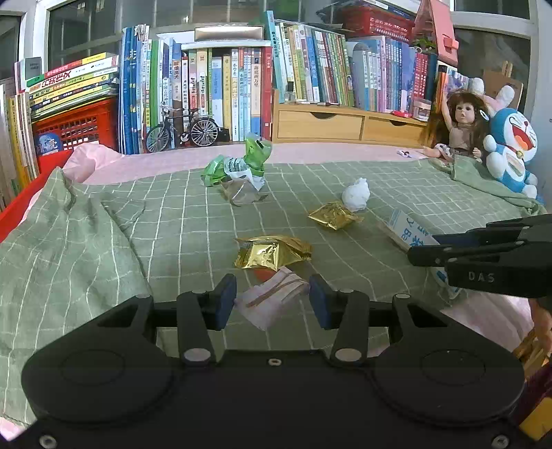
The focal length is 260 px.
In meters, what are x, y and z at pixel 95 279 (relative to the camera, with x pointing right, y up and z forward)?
(-0.167, -0.057, 0.194)

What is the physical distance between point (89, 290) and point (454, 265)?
0.290 metres

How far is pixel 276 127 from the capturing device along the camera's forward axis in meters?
0.584

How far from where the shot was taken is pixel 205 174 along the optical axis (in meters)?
0.357

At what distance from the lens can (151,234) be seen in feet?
0.867

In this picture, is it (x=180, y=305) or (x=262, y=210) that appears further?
(x=262, y=210)

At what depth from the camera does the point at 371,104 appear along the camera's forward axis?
2.024 ft

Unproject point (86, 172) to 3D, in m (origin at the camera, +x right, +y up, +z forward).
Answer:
(-0.362, 0.088, 0.395)

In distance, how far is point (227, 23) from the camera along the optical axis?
643 millimetres

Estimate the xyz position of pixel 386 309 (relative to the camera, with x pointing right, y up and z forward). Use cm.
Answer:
(4.4, -3.6, 8.9)

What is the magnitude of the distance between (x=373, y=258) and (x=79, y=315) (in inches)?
11.20

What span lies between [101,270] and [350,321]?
230 millimetres

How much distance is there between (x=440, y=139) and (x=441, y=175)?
237 mm

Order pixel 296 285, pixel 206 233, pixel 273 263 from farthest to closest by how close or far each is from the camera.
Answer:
pixel 206 233 → pixel 273 263 → pixel 296 285

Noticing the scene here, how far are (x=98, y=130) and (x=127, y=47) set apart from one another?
0.613 ft

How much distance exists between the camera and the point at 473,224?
1.054 feet

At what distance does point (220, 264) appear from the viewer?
0.234 metres

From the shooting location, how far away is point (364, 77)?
579mm

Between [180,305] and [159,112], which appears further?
[159,112]

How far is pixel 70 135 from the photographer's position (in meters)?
0.414

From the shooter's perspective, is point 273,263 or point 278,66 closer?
point 273,263

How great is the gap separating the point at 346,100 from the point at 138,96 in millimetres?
532

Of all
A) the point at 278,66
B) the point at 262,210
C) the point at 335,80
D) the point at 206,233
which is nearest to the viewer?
the point at 206,233
